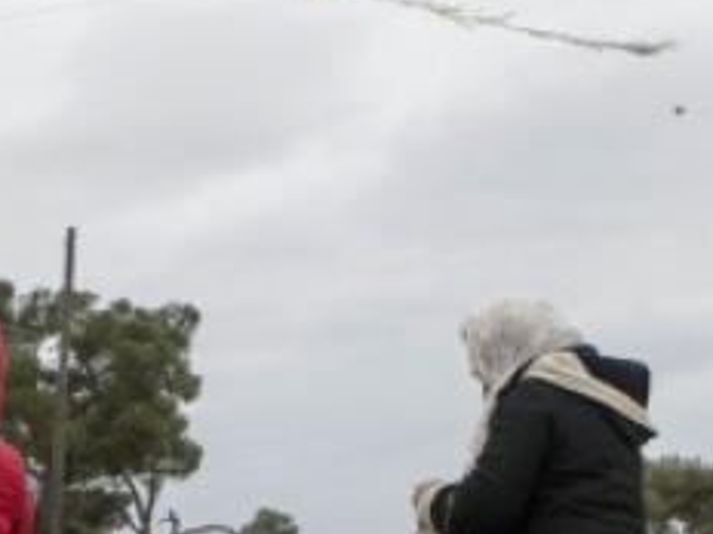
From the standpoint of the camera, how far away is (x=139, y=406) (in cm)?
4140

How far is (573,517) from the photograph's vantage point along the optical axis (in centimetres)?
385

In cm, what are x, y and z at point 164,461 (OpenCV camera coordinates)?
(-387, 393, 4144)

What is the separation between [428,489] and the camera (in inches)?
155

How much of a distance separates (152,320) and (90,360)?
5.03 feet

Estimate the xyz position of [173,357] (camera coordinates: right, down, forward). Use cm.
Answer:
(-374, 185, 4210)

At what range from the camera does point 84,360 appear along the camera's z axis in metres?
42.2

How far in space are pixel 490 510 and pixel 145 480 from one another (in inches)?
1510

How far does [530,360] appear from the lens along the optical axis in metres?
4.00

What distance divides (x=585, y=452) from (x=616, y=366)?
8.9 inches

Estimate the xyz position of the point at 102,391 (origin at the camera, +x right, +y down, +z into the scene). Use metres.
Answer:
(-5.17, 2.53, 41.90)

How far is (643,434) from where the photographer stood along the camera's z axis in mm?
4005

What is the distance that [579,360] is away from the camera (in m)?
4.00

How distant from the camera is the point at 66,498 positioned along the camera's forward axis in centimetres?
4173

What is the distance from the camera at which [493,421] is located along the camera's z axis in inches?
154
